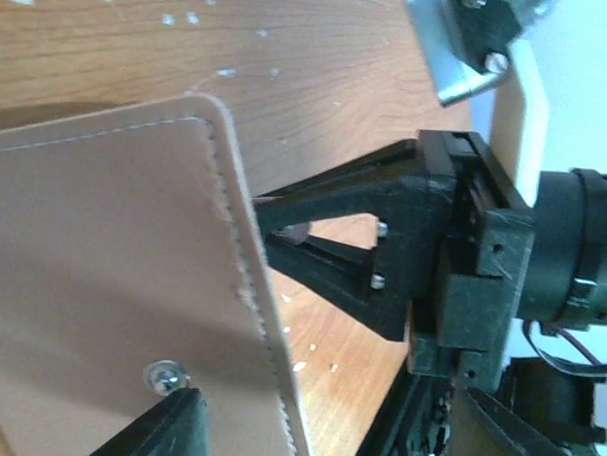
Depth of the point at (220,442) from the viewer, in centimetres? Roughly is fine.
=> Around 10 centimetres.
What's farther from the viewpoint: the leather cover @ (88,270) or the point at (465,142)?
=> The point at (465,142).
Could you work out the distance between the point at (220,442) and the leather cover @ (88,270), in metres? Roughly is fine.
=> Around 0.05 metres.
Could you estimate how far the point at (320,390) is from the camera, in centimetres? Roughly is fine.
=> Around 27 centimetres.
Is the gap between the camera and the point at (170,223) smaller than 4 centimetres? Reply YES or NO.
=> NO.
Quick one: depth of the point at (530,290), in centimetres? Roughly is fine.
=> Around 15 centimetres.
